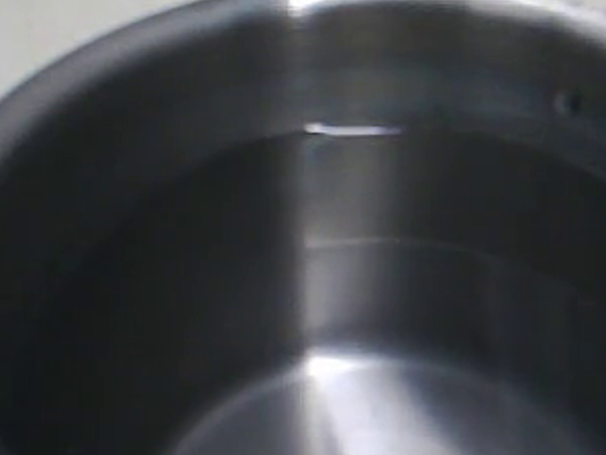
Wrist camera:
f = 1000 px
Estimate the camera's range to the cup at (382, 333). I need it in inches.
roughly 5.5 inches
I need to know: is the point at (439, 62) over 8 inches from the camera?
no
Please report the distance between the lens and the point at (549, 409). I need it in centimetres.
roughly 13.4 centimetres
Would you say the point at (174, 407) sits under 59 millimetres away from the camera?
no
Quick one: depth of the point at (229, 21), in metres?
roughly 0.116 metres
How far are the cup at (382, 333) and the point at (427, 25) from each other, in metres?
roughly 0.045 metres
